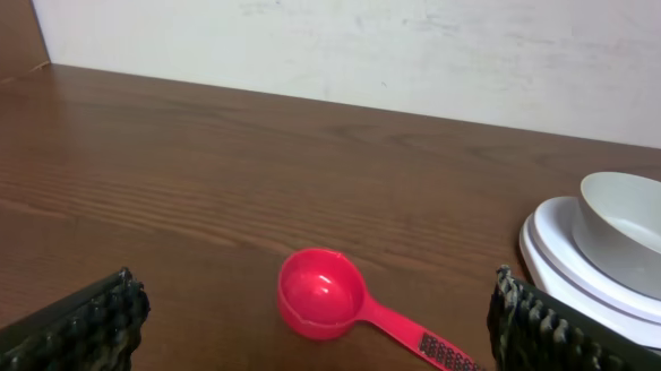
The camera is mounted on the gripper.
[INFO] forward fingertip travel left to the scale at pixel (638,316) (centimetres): 12.4
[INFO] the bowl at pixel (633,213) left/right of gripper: right
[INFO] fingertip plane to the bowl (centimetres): 21.2
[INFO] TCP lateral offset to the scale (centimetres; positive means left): -23.6
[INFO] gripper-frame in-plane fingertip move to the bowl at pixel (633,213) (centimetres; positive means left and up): (-28.7, -11.3)
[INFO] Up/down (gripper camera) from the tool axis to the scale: down
